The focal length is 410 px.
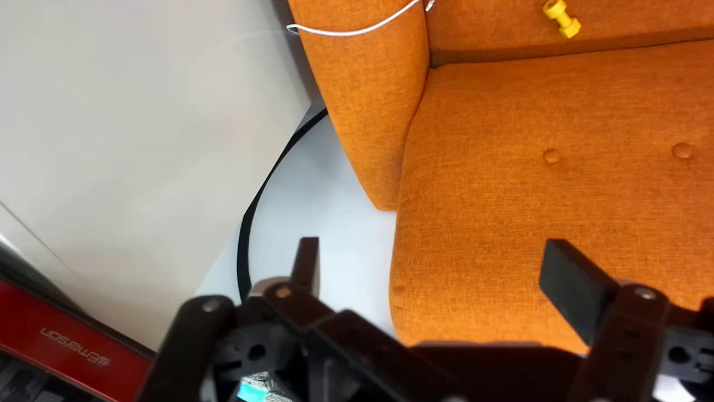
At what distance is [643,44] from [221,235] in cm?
71.1

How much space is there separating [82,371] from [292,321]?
0.292 meters

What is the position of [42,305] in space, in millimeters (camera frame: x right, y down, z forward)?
(-234, 76, 304)

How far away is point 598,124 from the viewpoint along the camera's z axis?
0.589 metres

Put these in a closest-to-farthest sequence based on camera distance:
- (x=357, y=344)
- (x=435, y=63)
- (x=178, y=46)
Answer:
1. (x=357, y=344)
2. (x=178, y=46)
3. (x=435, y=63)

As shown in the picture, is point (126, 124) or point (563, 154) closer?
point (126, 124)

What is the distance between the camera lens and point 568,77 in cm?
65.4

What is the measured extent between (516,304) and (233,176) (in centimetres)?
42.3

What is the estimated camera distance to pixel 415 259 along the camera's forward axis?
1.966ft

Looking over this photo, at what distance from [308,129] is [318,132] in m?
0.035

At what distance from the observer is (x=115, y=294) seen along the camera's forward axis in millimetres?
381

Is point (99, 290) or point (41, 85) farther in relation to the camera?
point (99, 290)

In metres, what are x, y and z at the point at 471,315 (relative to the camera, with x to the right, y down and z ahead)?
(0.156, 0.156, 0.568)

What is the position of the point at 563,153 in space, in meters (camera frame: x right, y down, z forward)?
(0.289, -0.069, 0.581)

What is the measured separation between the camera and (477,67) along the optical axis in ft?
2.409

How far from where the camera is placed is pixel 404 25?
0.640 metres

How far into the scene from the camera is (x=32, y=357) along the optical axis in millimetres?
289

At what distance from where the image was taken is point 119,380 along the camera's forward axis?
1.037ft

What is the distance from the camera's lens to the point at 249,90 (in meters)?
0.607

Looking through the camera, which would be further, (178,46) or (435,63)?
(435,63)

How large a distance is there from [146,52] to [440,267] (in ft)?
1.452

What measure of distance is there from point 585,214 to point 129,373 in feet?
1.770

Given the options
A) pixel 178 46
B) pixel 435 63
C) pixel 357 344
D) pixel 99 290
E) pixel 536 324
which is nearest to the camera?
pixel 357 344
